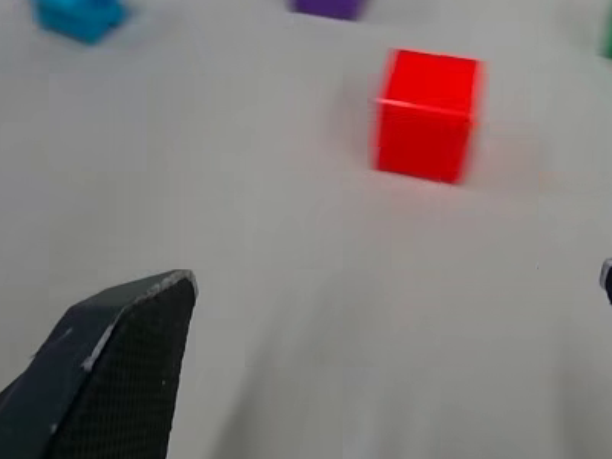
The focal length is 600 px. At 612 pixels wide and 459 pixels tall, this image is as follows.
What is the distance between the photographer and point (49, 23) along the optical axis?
0.244 m

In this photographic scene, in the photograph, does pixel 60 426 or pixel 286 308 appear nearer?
pixel 60 426

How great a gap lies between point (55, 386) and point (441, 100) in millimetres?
145

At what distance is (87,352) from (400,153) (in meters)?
0.138

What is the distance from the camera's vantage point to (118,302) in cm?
7.8

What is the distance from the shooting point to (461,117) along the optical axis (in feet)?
0.576

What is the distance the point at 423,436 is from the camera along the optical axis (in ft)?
0.457

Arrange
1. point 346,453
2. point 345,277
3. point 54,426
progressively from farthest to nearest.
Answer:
point 345,277 > point 346,453 > point 54,426

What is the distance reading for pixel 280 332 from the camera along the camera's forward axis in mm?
159

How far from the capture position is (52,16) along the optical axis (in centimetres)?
24.0

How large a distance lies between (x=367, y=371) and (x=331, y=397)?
12 millimetres

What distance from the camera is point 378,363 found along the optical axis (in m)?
0.152

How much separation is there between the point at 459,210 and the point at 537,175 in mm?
33

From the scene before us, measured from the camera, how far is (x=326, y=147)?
0.661 feet

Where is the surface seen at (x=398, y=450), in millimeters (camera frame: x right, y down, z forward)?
(22, 52, 138)

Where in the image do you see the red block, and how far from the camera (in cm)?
[429,113], 17.8 cm

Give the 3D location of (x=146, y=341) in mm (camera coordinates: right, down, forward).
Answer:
(-21, 15, 80)
